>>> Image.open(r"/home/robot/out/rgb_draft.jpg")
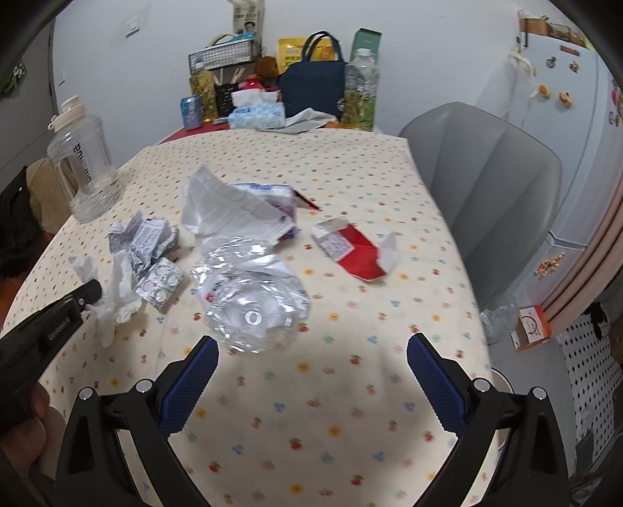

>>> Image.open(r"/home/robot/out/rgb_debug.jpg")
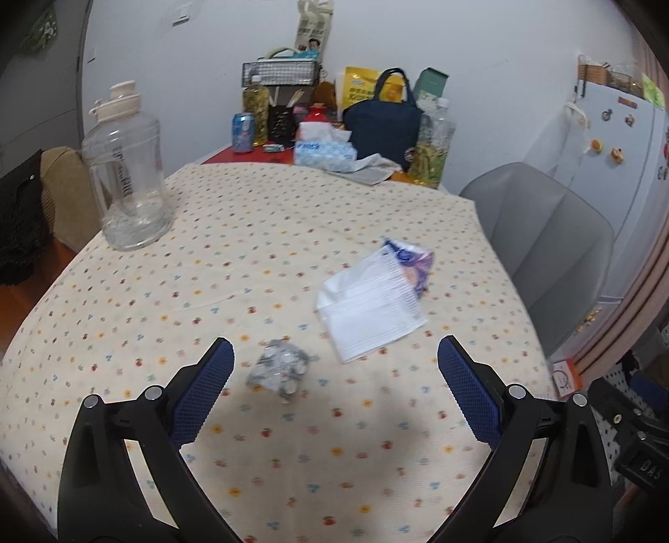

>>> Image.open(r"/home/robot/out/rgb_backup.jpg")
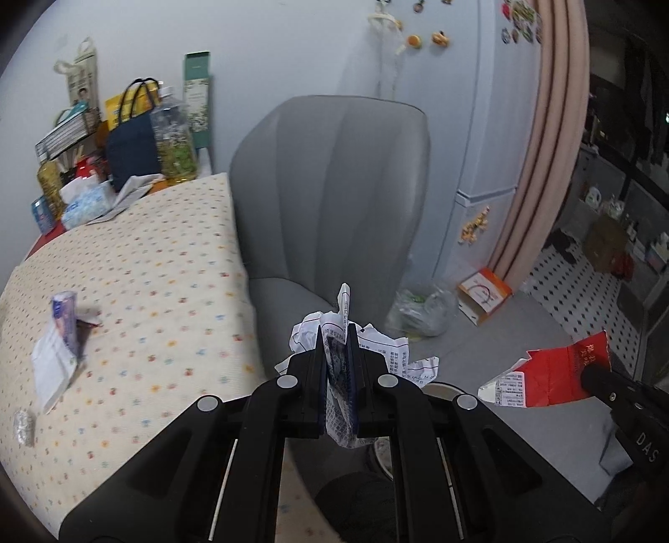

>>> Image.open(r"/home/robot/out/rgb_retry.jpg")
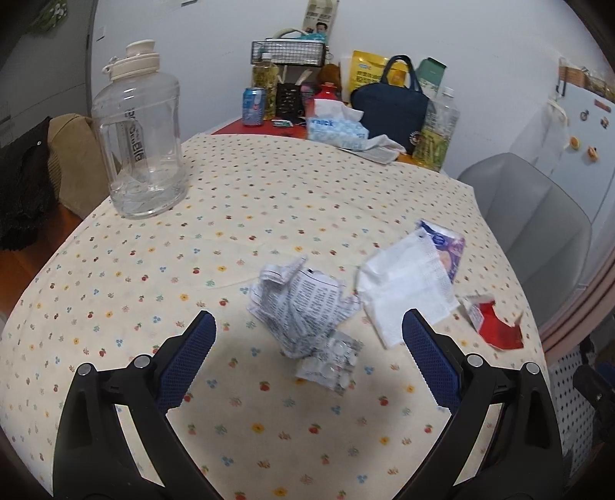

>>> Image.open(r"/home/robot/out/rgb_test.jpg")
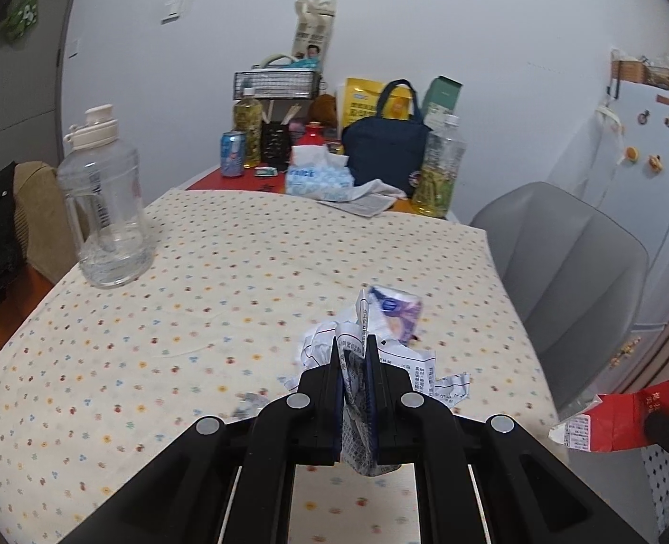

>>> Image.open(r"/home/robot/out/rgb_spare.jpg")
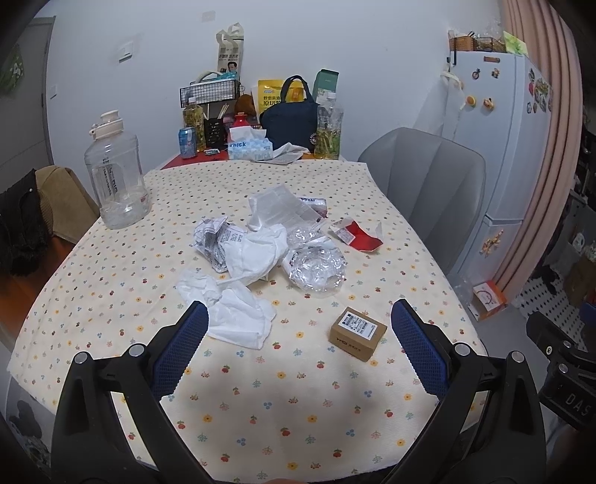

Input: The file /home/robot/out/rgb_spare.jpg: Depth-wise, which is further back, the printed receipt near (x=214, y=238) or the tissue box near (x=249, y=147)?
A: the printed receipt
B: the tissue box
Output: B
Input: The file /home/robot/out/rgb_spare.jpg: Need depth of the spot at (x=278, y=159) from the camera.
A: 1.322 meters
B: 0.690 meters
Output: B
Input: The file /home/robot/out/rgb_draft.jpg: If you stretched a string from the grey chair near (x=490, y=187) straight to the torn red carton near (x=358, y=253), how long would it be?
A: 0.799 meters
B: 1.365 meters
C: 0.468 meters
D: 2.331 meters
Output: C
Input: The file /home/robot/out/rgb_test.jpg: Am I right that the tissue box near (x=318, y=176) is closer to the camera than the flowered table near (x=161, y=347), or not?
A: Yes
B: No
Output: B
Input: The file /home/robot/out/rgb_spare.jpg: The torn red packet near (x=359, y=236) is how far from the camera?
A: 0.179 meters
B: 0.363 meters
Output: B
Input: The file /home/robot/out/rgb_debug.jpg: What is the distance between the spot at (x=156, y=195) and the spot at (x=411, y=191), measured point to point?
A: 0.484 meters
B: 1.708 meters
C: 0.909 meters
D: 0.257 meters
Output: A
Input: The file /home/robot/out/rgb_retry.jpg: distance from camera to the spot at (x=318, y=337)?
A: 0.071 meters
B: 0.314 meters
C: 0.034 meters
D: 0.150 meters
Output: D
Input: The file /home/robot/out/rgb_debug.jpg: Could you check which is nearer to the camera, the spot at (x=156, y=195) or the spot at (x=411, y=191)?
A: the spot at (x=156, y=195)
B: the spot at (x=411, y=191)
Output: A
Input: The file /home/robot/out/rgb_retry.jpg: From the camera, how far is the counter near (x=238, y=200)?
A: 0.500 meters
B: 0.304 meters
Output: B
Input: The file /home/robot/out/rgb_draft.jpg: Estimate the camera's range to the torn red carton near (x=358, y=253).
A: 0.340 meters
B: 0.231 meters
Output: B
